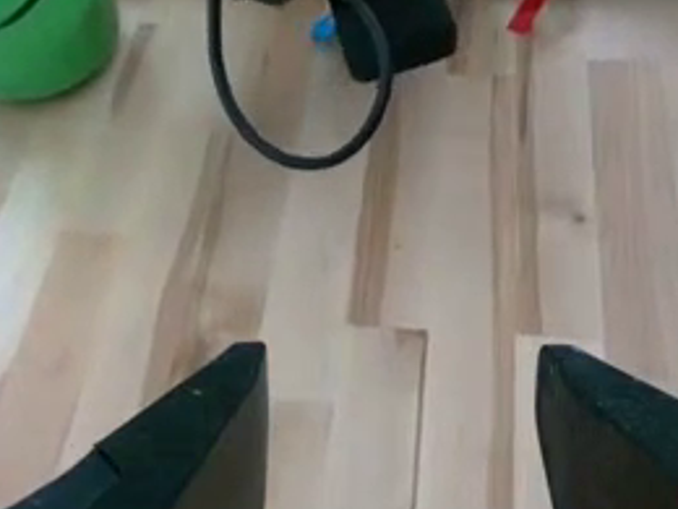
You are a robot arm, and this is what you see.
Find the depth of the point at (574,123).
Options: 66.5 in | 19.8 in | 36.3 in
19.8 in
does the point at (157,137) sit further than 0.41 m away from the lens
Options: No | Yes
Yes
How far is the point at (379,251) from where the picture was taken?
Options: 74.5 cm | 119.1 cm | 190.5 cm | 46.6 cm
46.6 cm
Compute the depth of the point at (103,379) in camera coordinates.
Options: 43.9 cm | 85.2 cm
43.9 cm
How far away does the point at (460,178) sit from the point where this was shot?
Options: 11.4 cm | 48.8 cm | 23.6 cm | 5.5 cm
48.8 cm
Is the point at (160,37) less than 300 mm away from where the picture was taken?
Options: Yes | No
No
